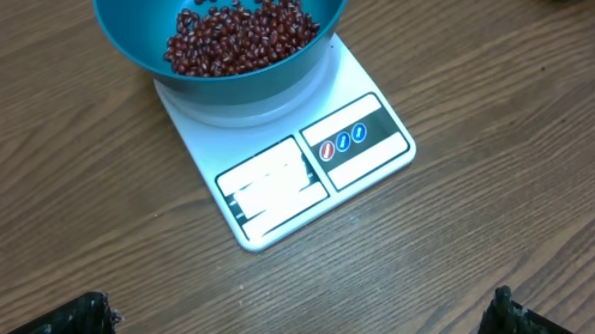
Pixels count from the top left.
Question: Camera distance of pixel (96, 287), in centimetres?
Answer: Somewhere near 28.3 cm.

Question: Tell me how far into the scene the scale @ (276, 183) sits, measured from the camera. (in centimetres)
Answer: The scale @ (276, 183) sits about 28.7 cm away.

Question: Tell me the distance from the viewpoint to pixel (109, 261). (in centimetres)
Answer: Roughly 29.0 cm.

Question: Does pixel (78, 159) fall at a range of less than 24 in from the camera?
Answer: yep

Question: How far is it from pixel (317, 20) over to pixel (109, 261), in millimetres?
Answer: Estimated: 242 mm.

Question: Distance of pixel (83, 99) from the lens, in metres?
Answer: Estimated at 0.343 m.

